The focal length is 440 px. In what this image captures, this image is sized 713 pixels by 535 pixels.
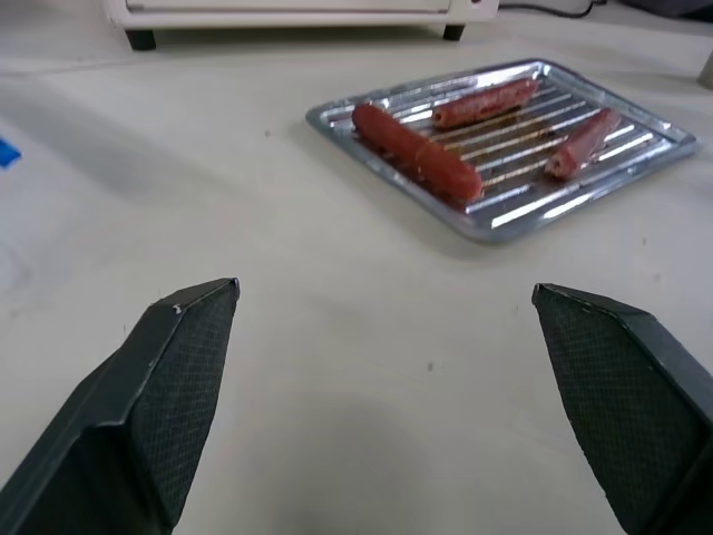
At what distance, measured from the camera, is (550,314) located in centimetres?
9.4

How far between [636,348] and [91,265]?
16.6 cm

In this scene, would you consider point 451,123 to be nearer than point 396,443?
No

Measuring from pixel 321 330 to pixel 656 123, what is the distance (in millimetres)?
298

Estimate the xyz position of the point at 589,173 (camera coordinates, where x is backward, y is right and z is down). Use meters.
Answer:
(-0.242, 0.131, -0.054)

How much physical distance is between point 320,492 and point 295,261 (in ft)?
0.29

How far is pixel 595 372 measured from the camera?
0.253ft

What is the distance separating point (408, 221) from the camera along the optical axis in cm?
19.8

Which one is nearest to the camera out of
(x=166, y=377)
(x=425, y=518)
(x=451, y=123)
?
(x=166, y=377)

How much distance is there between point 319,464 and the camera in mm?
110

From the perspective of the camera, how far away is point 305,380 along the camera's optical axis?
0.13m

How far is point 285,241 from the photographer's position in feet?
0.58

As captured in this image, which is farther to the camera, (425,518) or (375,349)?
(375,349)

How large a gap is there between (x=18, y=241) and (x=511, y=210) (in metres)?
0.21

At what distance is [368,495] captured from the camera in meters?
0.11

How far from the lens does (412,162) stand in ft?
0.74

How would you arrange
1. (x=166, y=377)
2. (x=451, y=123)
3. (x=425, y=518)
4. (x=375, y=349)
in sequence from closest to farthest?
(x=166, y=377)
(x=425, y=518)
(x=375, y=349)
(x=451, y=123)

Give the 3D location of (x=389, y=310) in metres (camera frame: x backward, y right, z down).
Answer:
(-0.156, 0.012, 0.014)

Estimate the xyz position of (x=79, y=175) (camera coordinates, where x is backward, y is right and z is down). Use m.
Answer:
(-0.198, -0.126, -0.043)

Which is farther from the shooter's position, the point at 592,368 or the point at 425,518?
the point at 425,518

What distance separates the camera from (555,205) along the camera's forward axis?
8.52 inches

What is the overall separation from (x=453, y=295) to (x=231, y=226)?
94mm

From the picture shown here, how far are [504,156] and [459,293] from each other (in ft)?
0.41
